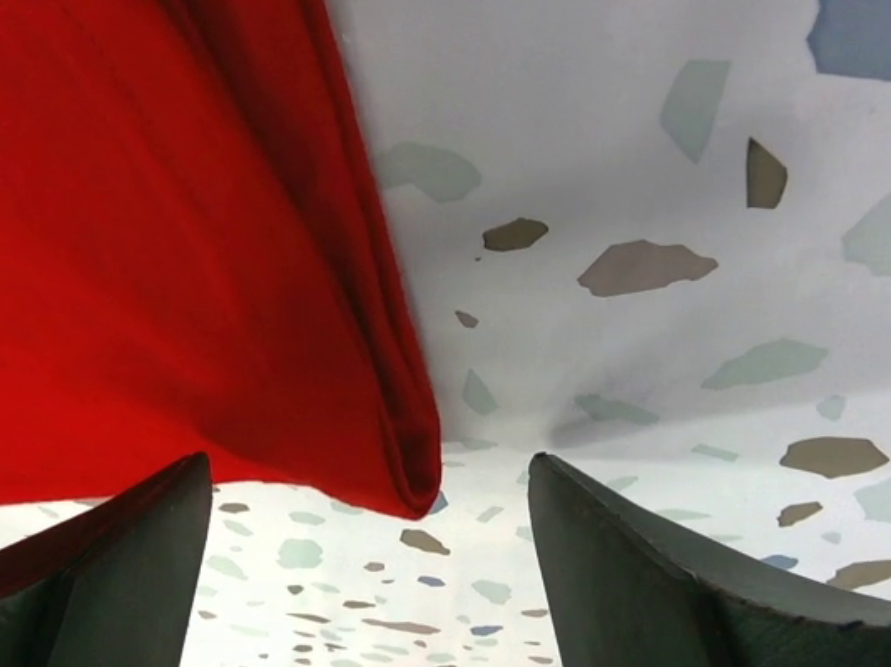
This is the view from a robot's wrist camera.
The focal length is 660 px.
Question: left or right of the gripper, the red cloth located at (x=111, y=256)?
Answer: left

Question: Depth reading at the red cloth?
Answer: 119mm

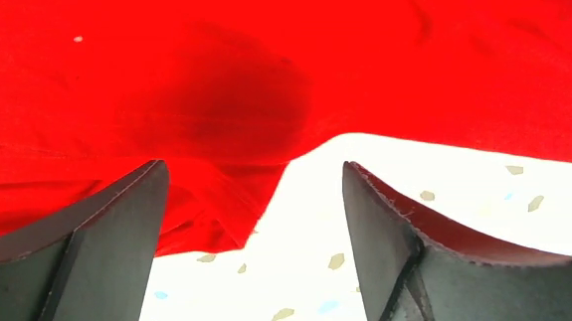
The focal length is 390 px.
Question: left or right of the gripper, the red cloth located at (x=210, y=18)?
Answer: left

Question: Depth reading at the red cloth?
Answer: 193mm

